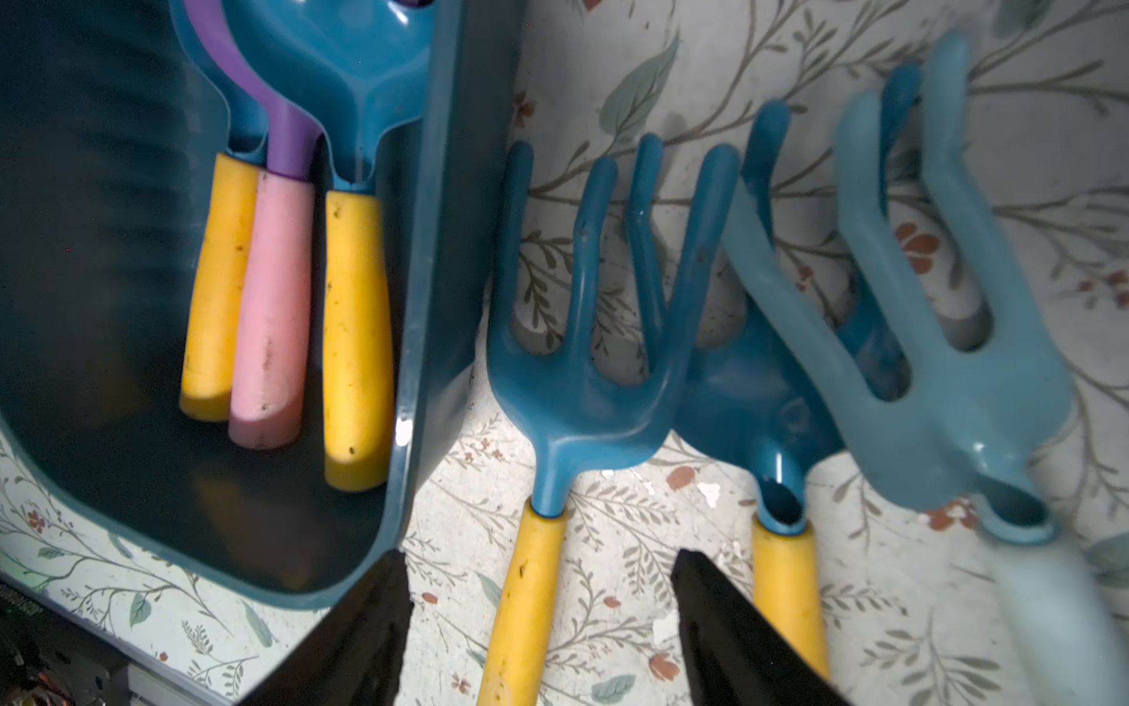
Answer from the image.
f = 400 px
**Question:** If I add a logo on one half, which half keeps it off the pink handle @ (268, 386), right or left?
**Answer:** Right.

**Question:** Seen from the camera, does reaching the yellow handle @ (523, 623) from its left put the hand between the pink handle @ (268, 386) and the yellow handle @ (523, 623)?
**Answer:** Yes.

